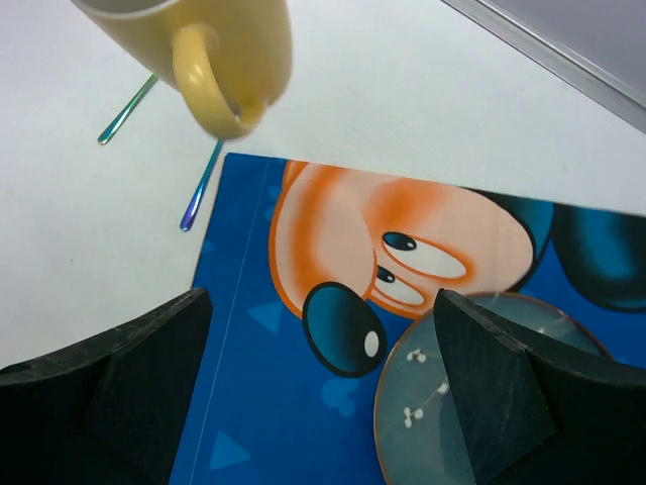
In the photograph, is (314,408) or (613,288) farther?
(613,288)

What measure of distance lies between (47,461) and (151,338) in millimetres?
36

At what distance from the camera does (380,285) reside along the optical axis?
1.220 feet

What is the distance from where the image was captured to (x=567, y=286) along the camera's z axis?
0.37 m

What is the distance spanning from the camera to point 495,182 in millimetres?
402

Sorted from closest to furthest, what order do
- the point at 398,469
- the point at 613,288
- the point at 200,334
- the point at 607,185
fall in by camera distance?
1. the point at 200,334
2. the point at 398,469
3. the point at 613,288
4. the point at 607,185

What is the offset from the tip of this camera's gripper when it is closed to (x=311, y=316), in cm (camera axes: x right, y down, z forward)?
(-0.7, 4.9, 21.7)

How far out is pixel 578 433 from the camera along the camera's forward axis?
0.06 m

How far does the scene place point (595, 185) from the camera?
39.9cm

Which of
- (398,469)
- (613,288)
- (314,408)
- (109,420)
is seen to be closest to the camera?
(109,420)

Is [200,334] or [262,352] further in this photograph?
[262,352]

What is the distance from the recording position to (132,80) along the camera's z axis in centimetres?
45.0

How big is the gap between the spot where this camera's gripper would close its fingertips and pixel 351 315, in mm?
222

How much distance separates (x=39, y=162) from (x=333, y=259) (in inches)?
13.13

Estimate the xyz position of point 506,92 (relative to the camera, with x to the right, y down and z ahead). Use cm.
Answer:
(20.5, -16.3, 43.3)

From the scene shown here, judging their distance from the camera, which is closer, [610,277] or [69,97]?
[610,277]

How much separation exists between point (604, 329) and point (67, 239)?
520 millimetres

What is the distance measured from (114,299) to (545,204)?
43.1 cm

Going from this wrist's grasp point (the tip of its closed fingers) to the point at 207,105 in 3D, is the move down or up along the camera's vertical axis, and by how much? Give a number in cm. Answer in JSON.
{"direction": "up", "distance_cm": 7.0}

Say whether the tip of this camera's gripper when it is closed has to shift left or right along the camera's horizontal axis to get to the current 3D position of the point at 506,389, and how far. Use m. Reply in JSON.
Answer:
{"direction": "right", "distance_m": 0.042}

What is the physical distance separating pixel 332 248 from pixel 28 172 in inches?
13.21

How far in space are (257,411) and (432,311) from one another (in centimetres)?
17.4

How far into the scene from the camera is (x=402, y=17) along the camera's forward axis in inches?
18.33

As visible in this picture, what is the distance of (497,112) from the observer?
42.6 cm

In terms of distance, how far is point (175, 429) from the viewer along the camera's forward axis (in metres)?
0.12

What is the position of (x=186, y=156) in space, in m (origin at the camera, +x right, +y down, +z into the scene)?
(-0.141, -0.090, 0.420)

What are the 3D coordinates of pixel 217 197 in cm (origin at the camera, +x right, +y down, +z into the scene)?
(-10.3, -4.4, 40.3)
